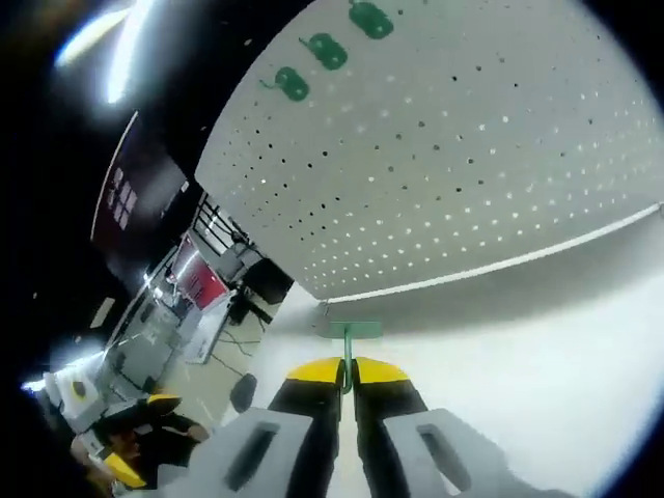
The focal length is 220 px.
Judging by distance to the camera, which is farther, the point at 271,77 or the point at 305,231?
the point at 305,231

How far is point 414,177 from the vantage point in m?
0.204

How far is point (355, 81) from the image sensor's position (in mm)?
151

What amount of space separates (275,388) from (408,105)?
48.4cm

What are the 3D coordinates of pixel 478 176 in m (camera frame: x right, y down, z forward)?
(0.130, -0.075, 0.175)

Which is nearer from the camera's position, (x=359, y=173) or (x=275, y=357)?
(x=359, y=173)

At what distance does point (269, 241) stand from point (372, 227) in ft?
0.629

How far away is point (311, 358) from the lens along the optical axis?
362 mm

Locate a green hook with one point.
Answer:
(347, 342)

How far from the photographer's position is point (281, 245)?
361 millimetres

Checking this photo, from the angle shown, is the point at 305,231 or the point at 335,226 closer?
the point at 335,226

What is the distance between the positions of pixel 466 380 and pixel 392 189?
8.54 inches

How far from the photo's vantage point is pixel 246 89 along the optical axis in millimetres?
176

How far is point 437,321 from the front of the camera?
10.01 inches

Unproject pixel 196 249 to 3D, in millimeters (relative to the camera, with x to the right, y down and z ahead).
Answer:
(-456, -15, 562)

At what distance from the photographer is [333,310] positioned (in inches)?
16.79

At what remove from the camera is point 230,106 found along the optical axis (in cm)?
19.6

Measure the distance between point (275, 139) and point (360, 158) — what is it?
0.336 feet
